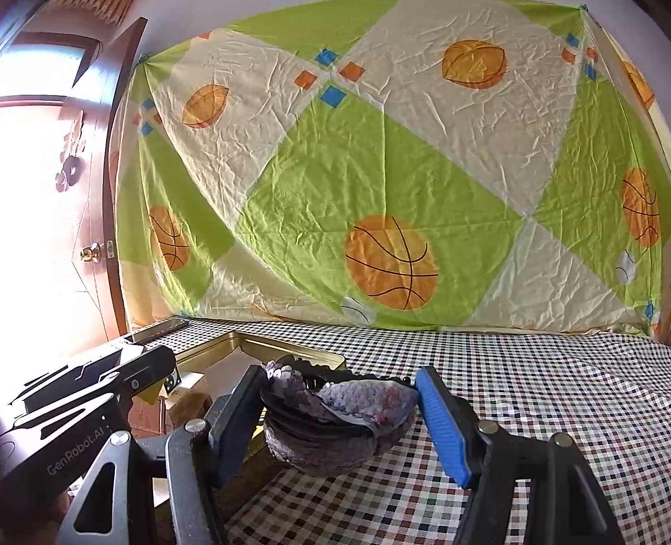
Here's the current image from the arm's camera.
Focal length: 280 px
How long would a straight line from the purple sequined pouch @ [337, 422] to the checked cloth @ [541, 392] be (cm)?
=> approx 30.5 centimeters
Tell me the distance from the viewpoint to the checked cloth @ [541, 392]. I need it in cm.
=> About 24.6 centimeters from the camera.
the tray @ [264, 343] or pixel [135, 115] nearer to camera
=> The tray @ [264, 343] is closest.
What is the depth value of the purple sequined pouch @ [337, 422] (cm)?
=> Around 9.2 centimeters.
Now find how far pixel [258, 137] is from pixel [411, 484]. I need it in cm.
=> Just about 56.9 centimeters.
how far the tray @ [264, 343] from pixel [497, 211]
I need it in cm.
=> Just about 40.9 centimeters.
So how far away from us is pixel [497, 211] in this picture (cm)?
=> About 38.9 centimeters.
